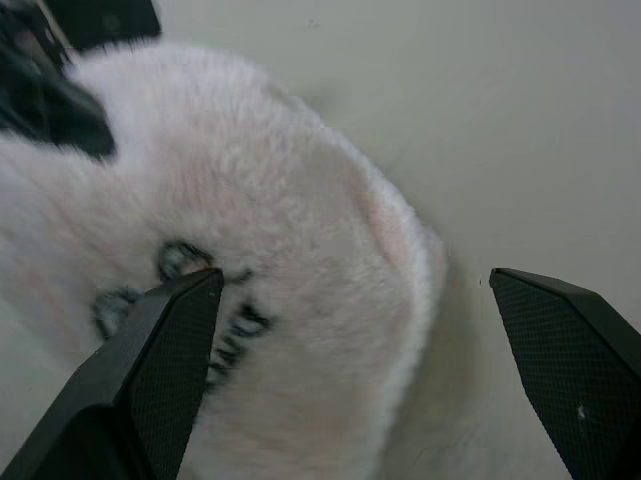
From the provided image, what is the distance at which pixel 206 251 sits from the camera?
0.362 ft

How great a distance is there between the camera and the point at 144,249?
0.108 m

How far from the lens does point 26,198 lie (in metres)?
0.104

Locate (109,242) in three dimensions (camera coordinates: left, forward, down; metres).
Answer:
(0.056, 0.107, 0.001)

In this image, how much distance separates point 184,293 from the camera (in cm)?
7.8

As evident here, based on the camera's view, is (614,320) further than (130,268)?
No

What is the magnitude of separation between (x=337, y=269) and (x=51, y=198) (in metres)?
0.083

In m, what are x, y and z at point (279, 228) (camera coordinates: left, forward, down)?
(0.010, 0.116, -0.003)

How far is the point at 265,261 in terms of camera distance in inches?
4.49

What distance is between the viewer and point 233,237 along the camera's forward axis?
0.362ft

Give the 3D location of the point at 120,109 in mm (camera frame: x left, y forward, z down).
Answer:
(61, 123, -41)

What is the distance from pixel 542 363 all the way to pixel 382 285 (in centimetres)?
5.7

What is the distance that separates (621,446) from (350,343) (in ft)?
0.234

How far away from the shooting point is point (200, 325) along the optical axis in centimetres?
8.7

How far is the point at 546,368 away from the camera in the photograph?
79mm

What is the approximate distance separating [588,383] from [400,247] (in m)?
0.082

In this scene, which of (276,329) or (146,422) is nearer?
(146,422)

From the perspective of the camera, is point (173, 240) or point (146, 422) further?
point (173, 240)

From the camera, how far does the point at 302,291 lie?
0.119 metres

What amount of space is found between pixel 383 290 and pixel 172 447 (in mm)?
80
